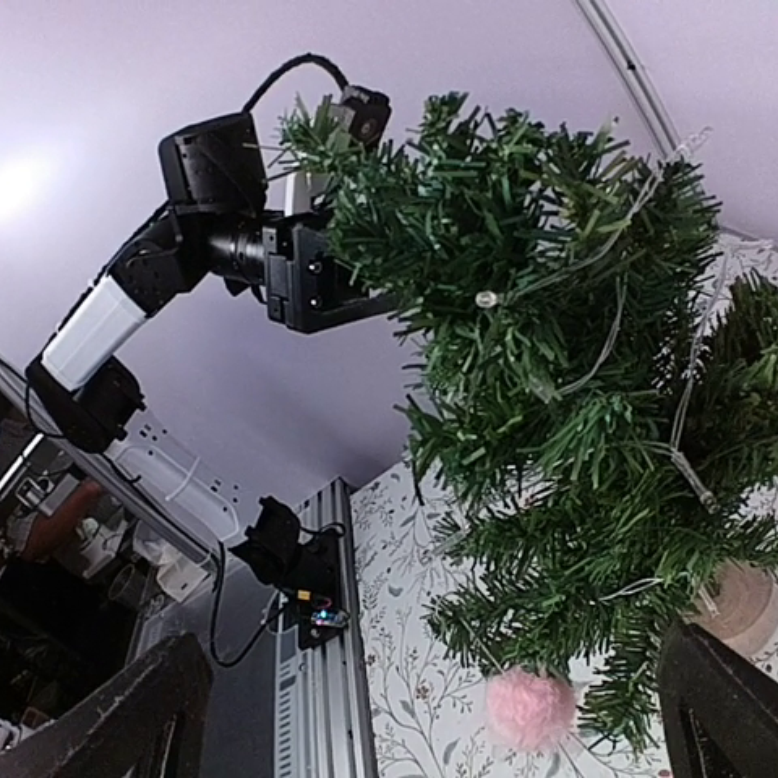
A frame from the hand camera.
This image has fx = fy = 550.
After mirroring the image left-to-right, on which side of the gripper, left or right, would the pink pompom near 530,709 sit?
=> Left.
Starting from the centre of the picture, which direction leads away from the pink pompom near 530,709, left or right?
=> Left.
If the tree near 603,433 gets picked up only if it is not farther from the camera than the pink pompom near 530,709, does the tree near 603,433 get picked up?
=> Yes.
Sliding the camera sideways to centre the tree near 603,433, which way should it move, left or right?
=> Right.
